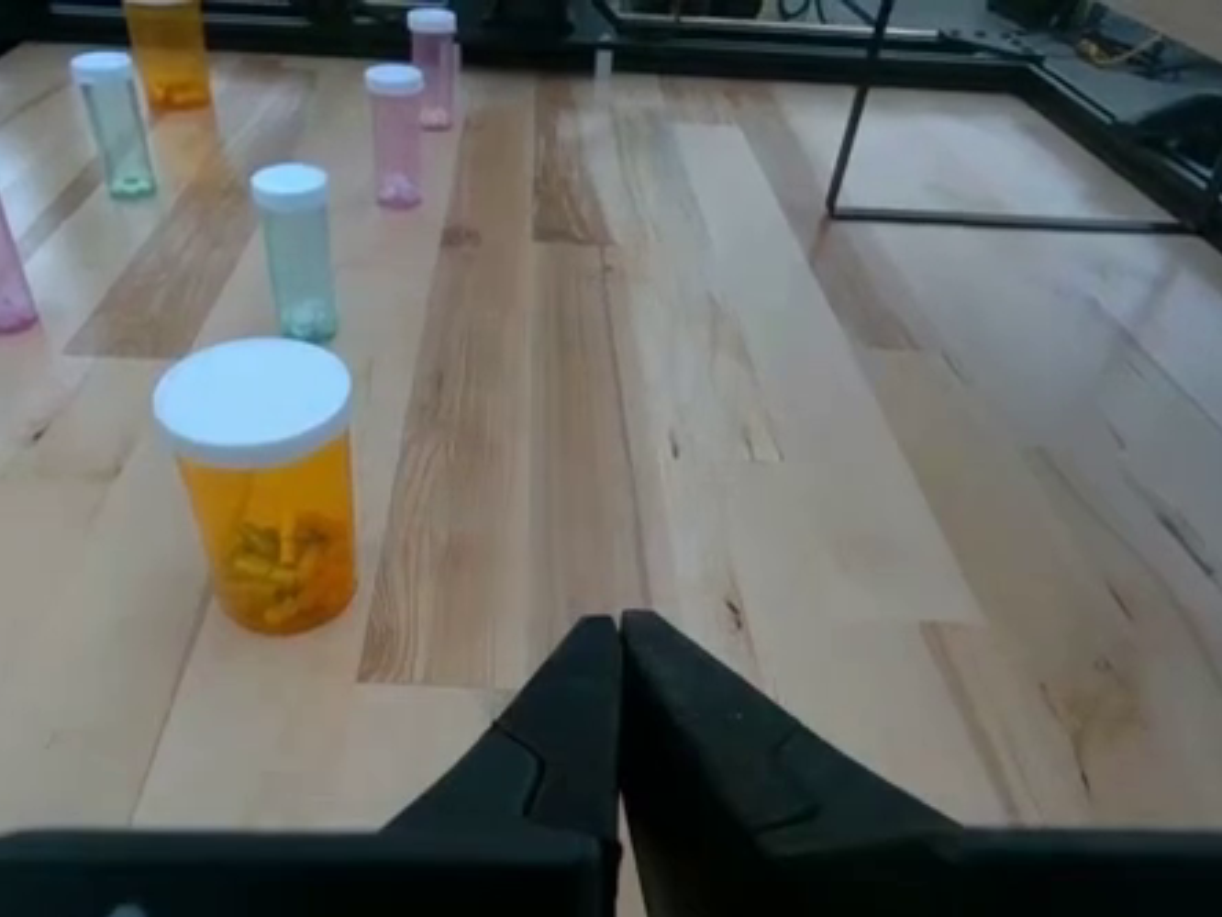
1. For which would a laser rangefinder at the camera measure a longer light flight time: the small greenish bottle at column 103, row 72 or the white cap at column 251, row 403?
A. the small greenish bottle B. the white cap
A
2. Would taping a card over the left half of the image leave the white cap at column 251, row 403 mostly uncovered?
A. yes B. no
B
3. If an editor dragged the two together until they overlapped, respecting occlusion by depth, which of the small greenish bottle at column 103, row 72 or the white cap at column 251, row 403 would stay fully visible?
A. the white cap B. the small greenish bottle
A
